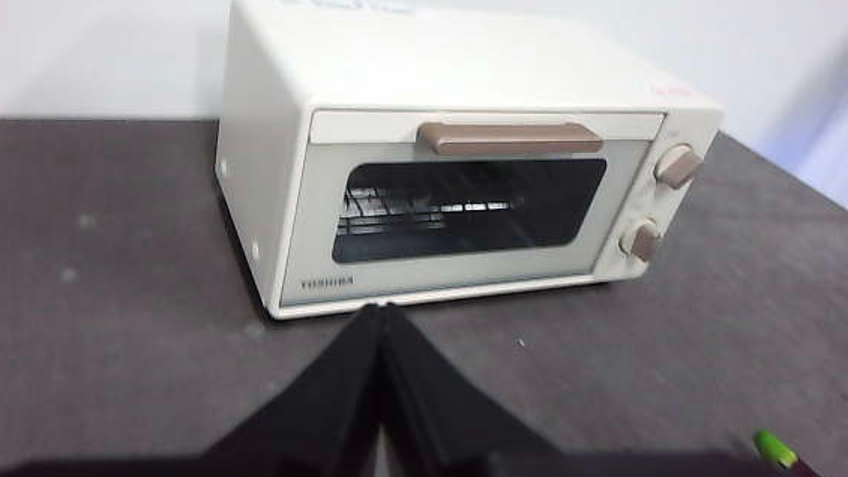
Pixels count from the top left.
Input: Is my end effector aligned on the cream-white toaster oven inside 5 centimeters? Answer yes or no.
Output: no
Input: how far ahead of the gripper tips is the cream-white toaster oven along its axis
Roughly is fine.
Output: approx. 33 centimeters
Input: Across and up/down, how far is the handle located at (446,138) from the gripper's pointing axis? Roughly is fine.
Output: right: 4 centimeters, down: 5 centimeters
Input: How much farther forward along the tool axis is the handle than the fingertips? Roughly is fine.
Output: approx. 31 centimeters
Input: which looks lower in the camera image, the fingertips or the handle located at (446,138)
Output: the fingertips
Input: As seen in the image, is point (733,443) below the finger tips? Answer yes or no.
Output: yes
